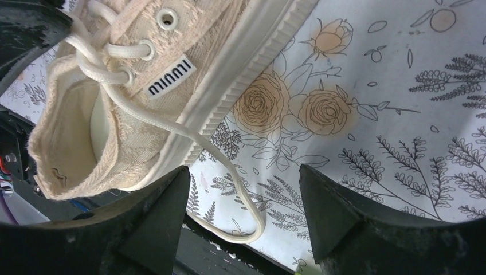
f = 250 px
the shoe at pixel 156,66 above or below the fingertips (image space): Above.
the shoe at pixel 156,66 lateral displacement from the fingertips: Left by 1.5 in.
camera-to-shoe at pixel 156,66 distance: 4.3 in.
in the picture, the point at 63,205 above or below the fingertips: Below.
